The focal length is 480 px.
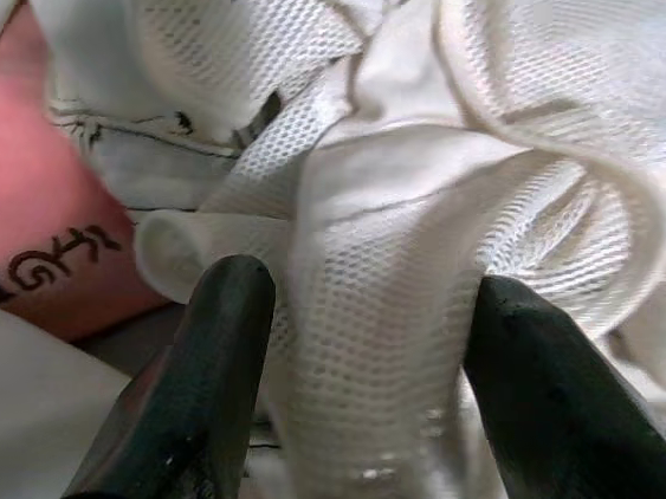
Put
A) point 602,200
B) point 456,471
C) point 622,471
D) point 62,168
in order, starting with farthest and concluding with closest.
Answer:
point 62,168 > point 602,200 > point 456,471 > point 622,471

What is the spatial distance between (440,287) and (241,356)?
0.124 feet

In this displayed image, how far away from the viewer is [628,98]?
0.113 metres

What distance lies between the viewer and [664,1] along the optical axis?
4.54 inches

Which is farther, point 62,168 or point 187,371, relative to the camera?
point 62,168

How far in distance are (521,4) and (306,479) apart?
0.365ft

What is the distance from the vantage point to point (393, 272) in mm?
91

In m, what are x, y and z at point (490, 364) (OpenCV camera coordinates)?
(0.026, 0.019, 0.079)

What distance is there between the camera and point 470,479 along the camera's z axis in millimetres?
83

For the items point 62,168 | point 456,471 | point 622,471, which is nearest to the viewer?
point 622,471

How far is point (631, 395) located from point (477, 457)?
0.101 feet

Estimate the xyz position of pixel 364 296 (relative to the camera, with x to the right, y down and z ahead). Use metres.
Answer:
(0.006, 0.009, 0.088)

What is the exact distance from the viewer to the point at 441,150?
0.345 feet

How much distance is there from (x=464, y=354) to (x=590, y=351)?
0.86 inches

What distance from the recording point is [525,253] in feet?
0.320

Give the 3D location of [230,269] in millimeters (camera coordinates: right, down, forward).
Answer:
(-18, 3, 83)

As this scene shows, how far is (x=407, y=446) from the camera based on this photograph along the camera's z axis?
79 millimetres

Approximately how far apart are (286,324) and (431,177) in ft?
0.145

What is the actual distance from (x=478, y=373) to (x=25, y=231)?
0.142 meters

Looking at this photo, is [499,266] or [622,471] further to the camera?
[499,266]

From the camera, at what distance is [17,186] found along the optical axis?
14.9 cm

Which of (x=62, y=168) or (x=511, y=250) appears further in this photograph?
(x=62, y=168)

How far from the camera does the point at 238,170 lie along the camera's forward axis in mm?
120
